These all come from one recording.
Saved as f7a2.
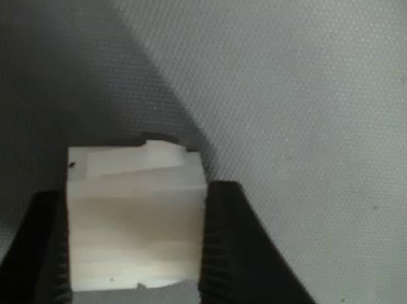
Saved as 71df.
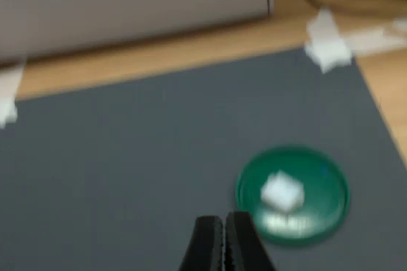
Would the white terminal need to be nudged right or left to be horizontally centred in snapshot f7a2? right
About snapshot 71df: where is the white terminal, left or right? right
